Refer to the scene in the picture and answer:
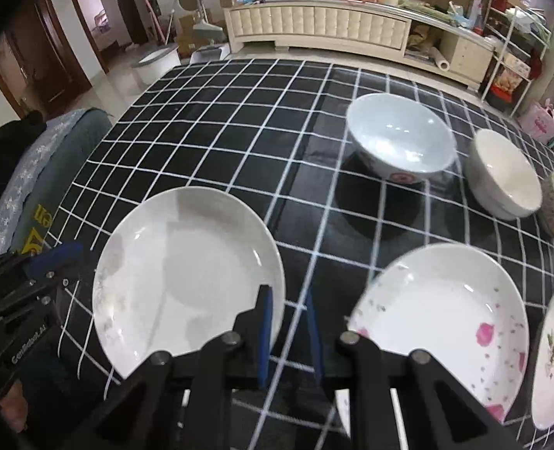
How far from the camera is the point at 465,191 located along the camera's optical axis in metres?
0.211

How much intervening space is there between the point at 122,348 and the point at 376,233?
0.817ft

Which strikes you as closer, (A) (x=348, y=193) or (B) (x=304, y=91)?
(A) (x=348, y=193)

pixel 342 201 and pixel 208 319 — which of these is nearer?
pixel 208 319

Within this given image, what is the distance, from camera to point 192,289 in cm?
18.6

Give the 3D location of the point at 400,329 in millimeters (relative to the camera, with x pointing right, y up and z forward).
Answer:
(95, -82, 154)

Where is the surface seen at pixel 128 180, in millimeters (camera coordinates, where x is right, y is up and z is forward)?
(-197, 59, 266)

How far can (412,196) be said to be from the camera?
0.214 metres

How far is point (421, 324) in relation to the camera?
0.154 meters

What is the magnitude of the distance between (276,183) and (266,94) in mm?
172

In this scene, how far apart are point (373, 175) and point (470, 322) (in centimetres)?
17.7

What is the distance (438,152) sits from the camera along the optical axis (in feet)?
0.622

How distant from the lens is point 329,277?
0.188 meters

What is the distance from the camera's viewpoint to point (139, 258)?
19.2cm

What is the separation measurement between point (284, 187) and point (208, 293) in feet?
0.403

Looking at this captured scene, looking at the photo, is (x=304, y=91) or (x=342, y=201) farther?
(x=304, y=91)

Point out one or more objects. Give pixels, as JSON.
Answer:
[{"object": "plain cream bowl", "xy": [506, 173]}]

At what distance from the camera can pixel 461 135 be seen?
0.253 meters
